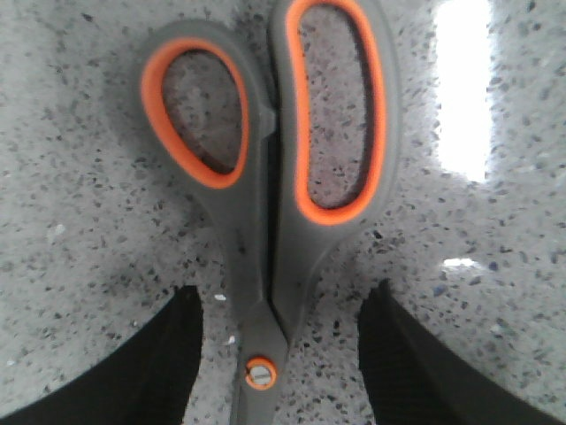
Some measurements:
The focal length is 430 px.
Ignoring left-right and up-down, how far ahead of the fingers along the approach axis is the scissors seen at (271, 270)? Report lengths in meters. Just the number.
0.023
